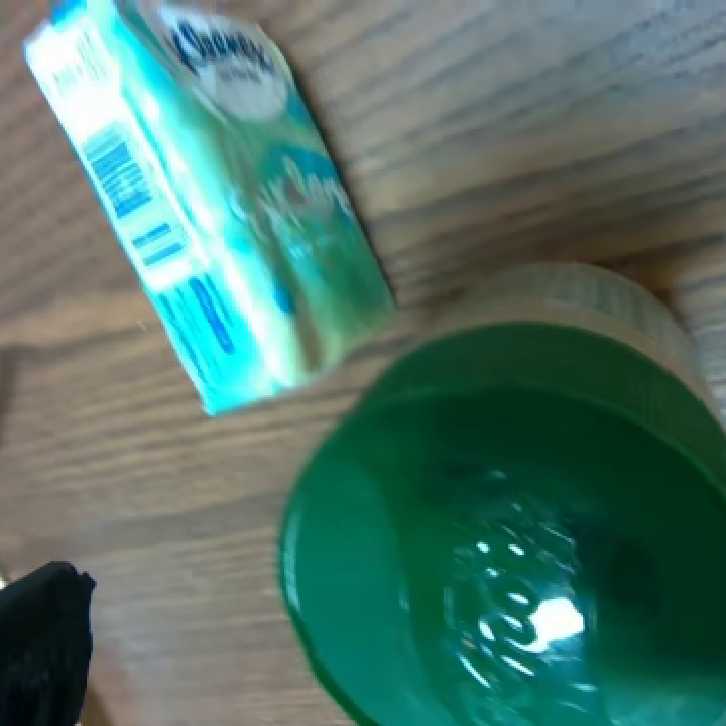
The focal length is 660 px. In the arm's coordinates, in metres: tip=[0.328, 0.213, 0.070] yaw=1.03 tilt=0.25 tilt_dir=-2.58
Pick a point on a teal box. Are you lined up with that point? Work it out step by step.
Teal box: at (210, 202)
Going straight down, the gripper lands at: (434, 599)
Gap right in the picture ≈ -0.047 m
Gap up in the picture ≈ 0.053 m
Picture right, in the arm's axes = (cos(yaw), sin(yaw)) = (cos(1.03), sin(1.03)) = (0.515, 0.857)
Picture up, in the arm's axes = (-sin(yaw), cos(yaw)) = (-0.857, 0.515)
Move = gap right × picture right + gap up × picture up = -0.047 × (0.515, 0.857) + 0.053 × (-0.857, 0.515) = (-0.070, -0.013) m
Target = tip + move = (0.328, 0.213) + (-0.070, -0.013) = (0.258, 0.200) m
Distance to move = √((-0.070)² + (-0.013)²) = 0.071 m
Lined up (within 0.02 m)? 0.071 ≥ 0.02, so no
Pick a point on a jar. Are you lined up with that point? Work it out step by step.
Jar: at (525, 545)
Going straight down, the gripper lands at: (434, 599)
Gap right in the picture ≈ 0.013 m
Gap up in the picture ≈ 0.017 m
Picture right, in the arm's axes = (cos(yaw), sin(yaw)) = (cos(1.03), sin(1.03)) = (0.515, 0.857)
Picture up, in the arm's axes = (-sin(yaw), cos(yaw)) = (-0.857, 0.515)
Move = gap right × picture right + gap up × picture up = 0.013 × (0.515, 0.857) + 0.017 × (-0.857, 0.515) = (-0.008, 0.020) m
Target = tip + move = (0.328, 0.213) + (-0.008, 0.020) = (0.320, 0.233) m
Distance to move = √((-0.008)² + 0.020²) = 0.022 m
Lined up (within 0.02 m)? 0.022 ≥ 0.02, so no
